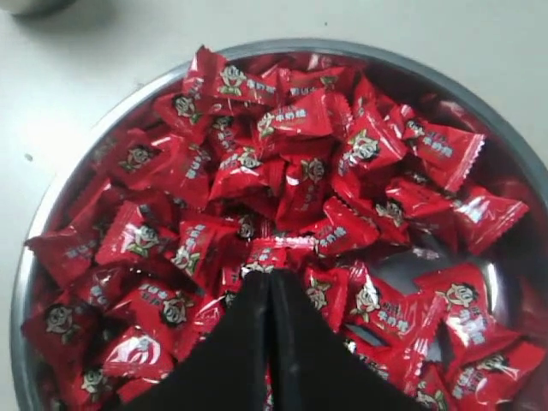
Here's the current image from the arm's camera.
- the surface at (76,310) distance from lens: 7.2 inches
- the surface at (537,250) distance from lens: 7.0 inches
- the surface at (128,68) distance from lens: 10.7 inches
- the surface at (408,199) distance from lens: 7.4 inches
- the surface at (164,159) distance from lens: 8.1 inches
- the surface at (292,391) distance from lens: 2.5 inches
